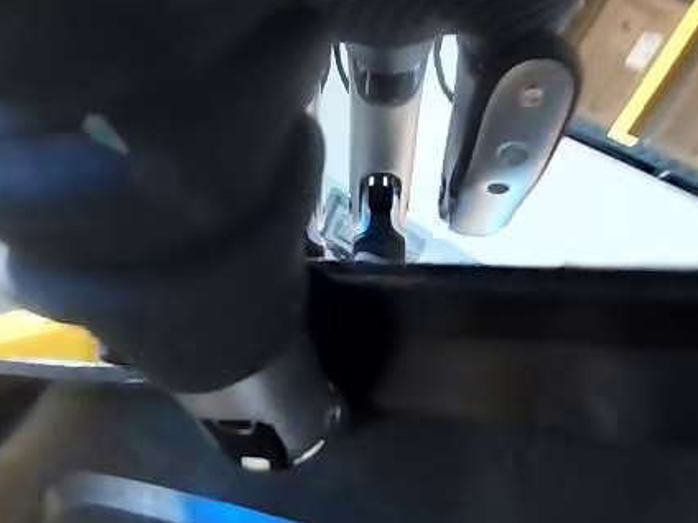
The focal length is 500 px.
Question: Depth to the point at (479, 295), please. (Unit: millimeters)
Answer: 107 mm.

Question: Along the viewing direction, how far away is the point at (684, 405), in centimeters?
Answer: 9.7 cm.

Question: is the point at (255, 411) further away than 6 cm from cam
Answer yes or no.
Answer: Yes.

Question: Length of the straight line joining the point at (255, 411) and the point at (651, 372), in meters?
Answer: 0.079 m.

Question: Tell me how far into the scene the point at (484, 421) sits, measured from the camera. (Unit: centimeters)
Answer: 10.7 cm.

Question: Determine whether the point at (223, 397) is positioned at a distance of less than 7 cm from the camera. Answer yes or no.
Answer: No.

